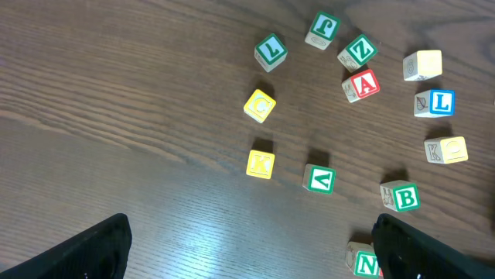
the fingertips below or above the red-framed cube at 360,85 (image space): below
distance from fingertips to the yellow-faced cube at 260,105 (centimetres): 22
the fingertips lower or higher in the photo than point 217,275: higher
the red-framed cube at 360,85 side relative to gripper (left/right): right
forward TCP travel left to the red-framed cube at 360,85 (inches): 9
